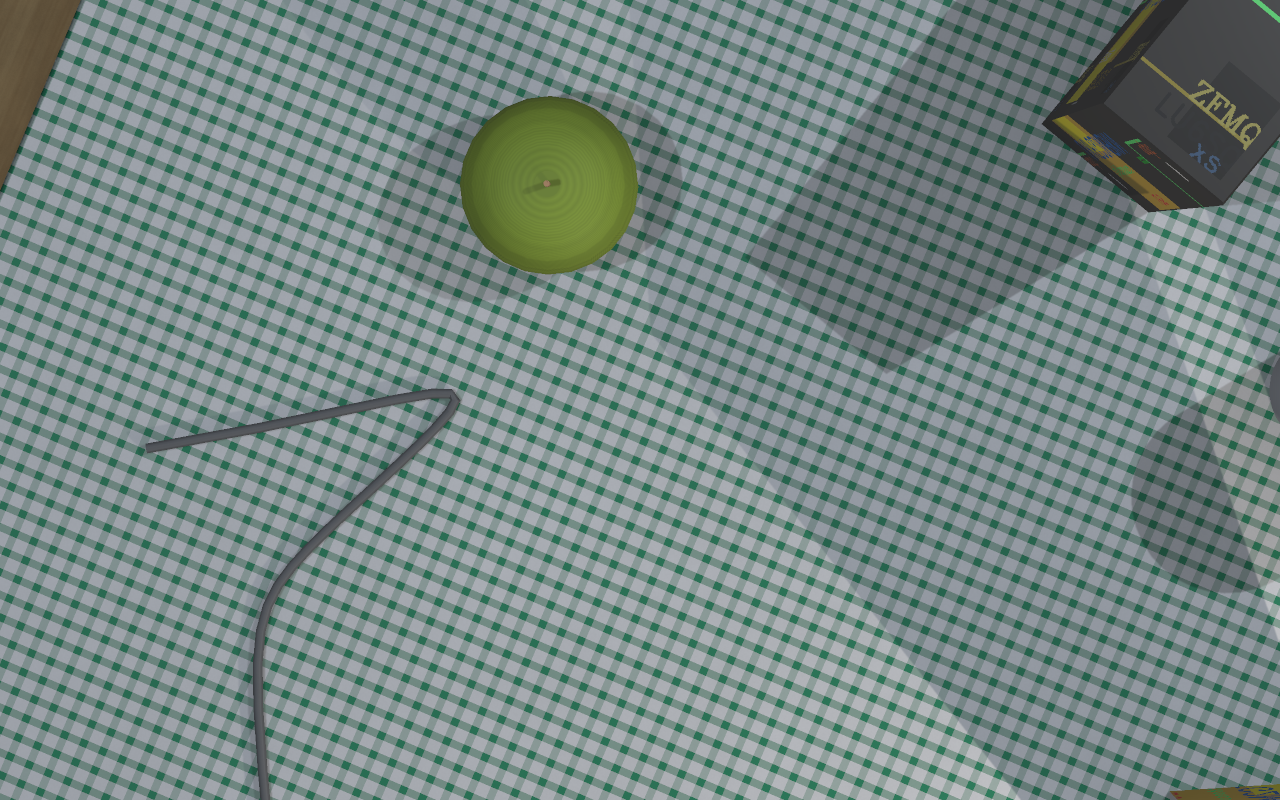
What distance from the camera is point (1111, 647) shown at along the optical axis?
5.190 ft

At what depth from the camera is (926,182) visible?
1.57 metres

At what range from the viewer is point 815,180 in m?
1.57

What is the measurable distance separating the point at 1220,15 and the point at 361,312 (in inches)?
15.83

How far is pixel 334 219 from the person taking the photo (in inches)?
62.03

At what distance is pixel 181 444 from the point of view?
1.57 m

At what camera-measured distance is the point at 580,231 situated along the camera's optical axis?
4.969 ft

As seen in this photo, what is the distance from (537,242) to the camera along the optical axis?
1515mm

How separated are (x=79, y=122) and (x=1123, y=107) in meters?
0.46

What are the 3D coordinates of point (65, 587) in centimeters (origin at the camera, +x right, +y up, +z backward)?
(-24.1, -7.9, -158.1)

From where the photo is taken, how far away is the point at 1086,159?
1.57m

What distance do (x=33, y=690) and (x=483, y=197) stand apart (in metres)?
0.29

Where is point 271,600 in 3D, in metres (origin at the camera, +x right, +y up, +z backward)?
(-0.154, -0.084, -1.577)

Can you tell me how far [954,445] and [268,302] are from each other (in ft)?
0.96

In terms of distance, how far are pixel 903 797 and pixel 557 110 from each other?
32.5 centimetres

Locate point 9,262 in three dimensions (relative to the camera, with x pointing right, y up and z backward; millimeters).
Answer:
(-264, 58, -1576)

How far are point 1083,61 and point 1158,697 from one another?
26.9 centimetres

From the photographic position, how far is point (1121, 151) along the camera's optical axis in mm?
1452
